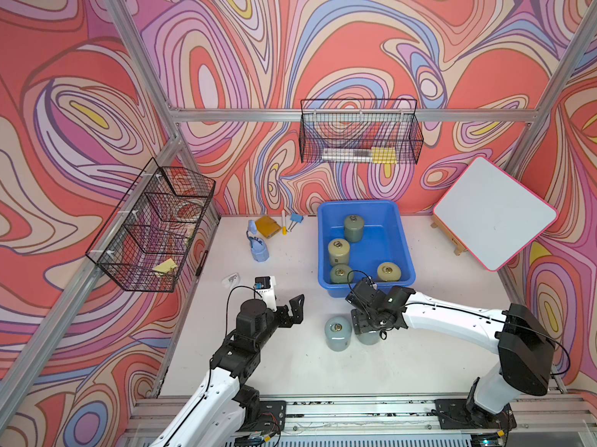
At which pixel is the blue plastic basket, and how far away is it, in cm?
(383, 257), 106.9 cm
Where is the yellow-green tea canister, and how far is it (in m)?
(386, 271), 0.930 m
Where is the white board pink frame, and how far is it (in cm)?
(489, 222), 98.8 cm
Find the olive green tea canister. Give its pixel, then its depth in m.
(338, 249), 0.999 m
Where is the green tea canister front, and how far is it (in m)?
(339, 273), 0.925 m
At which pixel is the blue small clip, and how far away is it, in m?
(296, 218), 1.215 m
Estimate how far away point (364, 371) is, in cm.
82.8
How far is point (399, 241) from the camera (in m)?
0.985
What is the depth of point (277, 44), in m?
0.788
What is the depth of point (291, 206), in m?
1.229
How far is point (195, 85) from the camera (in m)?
0.853
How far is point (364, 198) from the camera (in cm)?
121.2
